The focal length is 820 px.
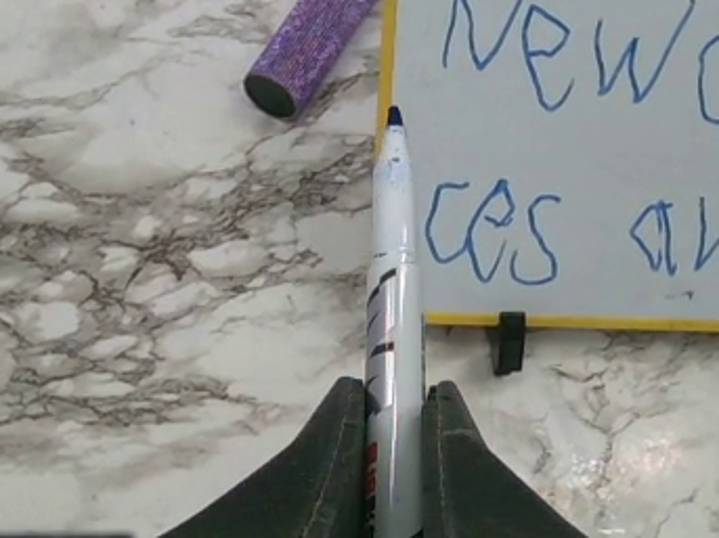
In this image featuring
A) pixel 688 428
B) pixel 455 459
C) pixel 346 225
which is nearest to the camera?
pixel 455 459

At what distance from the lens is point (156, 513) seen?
37.4 cm

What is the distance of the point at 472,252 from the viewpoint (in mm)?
402

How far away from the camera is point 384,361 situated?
5.22 inches

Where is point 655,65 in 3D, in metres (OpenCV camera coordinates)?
(0.144, -0.099, 0.390)

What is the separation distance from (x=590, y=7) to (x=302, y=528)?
353 mm

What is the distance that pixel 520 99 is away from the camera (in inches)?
15.29

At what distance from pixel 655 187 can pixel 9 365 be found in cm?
32.7

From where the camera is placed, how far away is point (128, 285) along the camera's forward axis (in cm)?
43.4

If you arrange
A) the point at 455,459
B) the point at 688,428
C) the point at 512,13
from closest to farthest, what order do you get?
the point at 455,459
the point at 512,13
the point at 688,428

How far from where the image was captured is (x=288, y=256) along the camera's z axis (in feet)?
1.479

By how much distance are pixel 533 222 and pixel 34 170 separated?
273 millimetres

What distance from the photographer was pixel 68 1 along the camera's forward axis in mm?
537

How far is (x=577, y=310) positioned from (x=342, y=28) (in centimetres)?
23.1

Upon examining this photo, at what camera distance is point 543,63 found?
38.6 cm

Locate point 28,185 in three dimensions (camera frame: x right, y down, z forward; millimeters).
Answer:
(-178, -45, 462)

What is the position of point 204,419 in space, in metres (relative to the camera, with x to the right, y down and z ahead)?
(-0.074, 0.072, 0.399)

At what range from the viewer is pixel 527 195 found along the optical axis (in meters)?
0.398

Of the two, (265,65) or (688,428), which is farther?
(265,65)

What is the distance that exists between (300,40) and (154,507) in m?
0.273

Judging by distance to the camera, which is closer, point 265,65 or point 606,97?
point 606,97

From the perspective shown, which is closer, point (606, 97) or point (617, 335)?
point (606, 97)

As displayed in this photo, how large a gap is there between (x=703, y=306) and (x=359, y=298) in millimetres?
182
